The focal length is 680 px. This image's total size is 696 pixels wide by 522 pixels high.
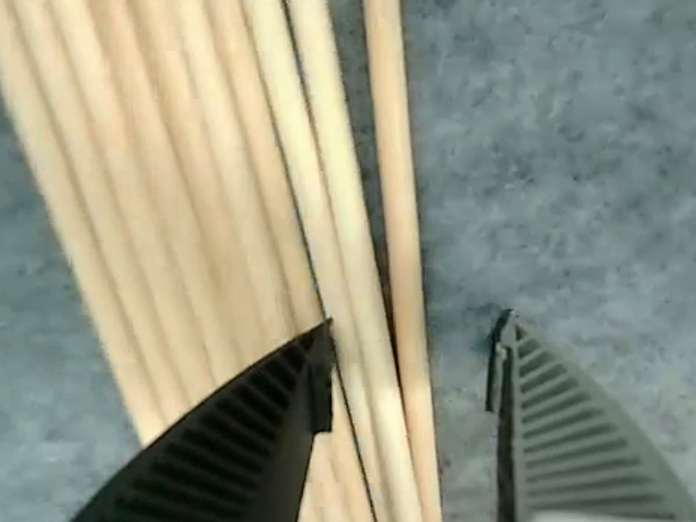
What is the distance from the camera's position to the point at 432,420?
13.2 cm

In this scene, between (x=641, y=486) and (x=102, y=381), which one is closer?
(x=641, y=486)

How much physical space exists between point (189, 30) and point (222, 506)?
0.231ft

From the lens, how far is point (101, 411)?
138 millimetres

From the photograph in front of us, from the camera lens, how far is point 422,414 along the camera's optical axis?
12.8cm

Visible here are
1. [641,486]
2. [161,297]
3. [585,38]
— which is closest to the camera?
[641,486]

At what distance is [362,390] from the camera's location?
0.415 feet

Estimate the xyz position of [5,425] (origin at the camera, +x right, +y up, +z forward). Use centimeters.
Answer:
(-6.9, -3.3, 14.0)

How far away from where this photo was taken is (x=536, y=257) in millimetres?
119

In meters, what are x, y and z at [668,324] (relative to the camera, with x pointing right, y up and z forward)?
(0.058, -0.011, 0.121)

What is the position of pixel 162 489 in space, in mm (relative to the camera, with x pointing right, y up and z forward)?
(-24, -29, 89)

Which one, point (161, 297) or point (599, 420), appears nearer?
point (599, 420)

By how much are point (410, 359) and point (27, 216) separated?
73 mm

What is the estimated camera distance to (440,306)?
0.124 meters

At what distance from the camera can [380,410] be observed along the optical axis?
0.125 meters

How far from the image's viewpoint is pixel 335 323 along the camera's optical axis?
124 millimetres

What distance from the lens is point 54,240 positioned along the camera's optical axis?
124mm

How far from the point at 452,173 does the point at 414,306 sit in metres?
0.025

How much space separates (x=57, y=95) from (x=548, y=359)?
0.090m

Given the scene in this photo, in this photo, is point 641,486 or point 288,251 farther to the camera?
point 288,251

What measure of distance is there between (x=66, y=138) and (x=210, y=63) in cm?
2.9

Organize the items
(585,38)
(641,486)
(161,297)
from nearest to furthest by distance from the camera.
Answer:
1. (641,486)
2. (585,38)
3. (161,297)

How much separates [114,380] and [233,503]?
0.182ft
